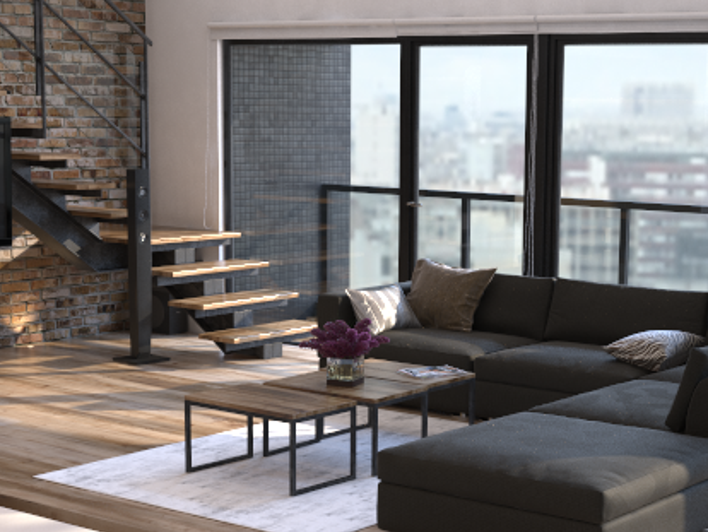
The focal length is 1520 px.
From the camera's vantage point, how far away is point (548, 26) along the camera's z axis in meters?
8.80

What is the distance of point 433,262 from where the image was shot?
29.0ft

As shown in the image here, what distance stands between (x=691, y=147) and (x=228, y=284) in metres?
3.70

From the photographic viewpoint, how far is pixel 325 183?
1009 centimetres

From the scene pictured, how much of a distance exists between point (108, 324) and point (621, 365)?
4.60 metres

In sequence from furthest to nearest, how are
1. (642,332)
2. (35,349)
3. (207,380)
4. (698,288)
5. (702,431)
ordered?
(35,349), (207,380), (698,288), (642,332), (702,431)

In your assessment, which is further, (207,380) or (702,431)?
(207,380)

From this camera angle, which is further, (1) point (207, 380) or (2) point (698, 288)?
(1) point (207, 380)

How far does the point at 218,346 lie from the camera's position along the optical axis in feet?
32.8

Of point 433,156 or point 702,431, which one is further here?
point 433,156

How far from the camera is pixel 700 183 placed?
8346 millimetres

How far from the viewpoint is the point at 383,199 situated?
32.1ft

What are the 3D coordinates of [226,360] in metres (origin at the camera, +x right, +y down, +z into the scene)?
(-0.80, 0.60, 9.75)

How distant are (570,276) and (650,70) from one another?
130 centimetres

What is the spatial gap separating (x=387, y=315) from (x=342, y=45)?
2264 millimetres

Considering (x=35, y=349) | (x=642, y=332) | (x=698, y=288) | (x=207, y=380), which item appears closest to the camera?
(x=642, y=332)

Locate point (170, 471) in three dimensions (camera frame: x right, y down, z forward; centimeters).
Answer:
(-81, 91, 678)

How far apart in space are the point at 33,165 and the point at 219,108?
1523mm

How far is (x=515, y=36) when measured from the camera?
29.6 ft

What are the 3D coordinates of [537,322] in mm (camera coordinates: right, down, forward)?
(1024, 314, 8393)

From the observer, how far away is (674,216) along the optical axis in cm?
847

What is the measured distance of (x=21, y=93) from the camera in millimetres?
10177

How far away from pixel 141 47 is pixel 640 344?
494 centimetres
